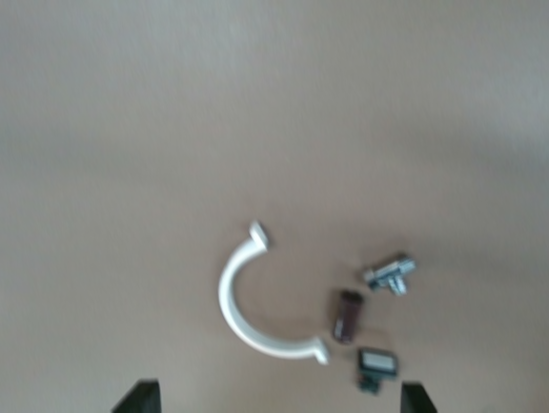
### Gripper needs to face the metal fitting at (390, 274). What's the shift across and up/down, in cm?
10.8 to the right, 0.8 up

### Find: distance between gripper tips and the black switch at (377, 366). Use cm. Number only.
37.7

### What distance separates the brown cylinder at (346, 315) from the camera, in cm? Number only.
49.2

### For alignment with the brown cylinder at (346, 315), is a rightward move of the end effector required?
yes

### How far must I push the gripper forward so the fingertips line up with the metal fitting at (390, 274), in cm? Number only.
31.3

